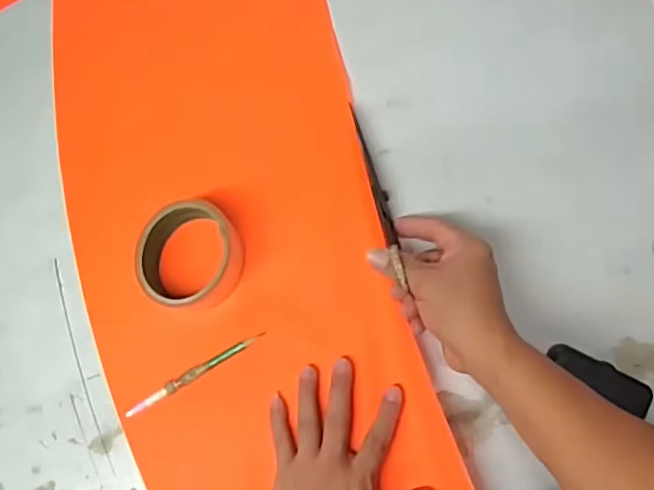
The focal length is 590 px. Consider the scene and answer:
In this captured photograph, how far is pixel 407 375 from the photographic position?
1.567ft

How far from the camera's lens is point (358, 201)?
510 mm

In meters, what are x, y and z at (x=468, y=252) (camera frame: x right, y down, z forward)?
(0.106, 0.005, 0.433)

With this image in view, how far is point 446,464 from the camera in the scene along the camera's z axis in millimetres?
441

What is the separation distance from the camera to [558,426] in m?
0.343

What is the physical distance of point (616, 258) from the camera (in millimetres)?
483

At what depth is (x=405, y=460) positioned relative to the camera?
0.471 m

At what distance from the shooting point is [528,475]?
1.494 ft

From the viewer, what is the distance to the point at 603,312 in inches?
18.66

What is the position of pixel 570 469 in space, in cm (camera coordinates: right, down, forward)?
(15.2, 14.4, 33.1)

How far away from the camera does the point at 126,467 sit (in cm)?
48.9
